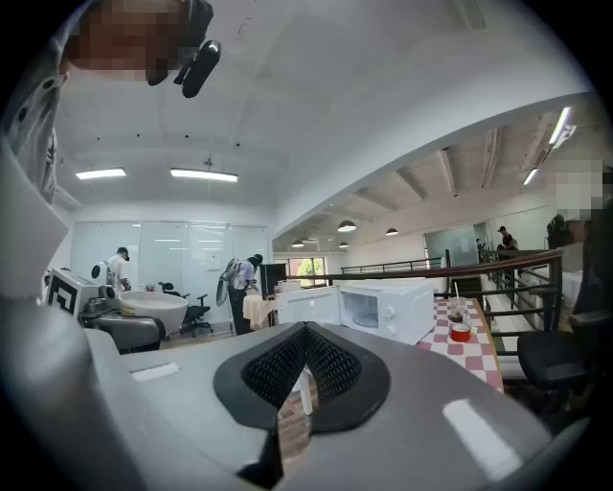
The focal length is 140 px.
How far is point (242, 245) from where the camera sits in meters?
3.654

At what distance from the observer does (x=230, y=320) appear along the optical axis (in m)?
3.134

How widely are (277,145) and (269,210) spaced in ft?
6.042

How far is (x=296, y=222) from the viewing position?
10.469ft

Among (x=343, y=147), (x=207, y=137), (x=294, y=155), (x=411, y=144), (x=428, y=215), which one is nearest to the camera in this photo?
(x=411, y=144)

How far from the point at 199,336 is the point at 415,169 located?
6.968m

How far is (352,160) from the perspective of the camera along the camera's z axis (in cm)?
175.0

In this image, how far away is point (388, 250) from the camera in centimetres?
639.8

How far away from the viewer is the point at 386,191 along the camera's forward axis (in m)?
4.874

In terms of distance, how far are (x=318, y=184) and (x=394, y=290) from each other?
7.473 ft

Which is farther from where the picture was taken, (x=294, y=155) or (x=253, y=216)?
(x=253, y=216)

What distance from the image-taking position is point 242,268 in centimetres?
242.2

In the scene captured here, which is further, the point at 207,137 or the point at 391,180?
the point at 391,180

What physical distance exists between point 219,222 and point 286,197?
186.3 cm

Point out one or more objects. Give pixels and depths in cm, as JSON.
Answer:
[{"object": "microwave", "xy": [389, 308], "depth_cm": 47.8}]

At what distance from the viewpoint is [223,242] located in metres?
3.394

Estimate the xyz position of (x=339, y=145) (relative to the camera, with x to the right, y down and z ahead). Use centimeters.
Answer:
(49.4, -158.6, 192.4)

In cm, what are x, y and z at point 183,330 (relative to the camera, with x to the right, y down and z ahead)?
(-258.1, 170.4, 222.6)
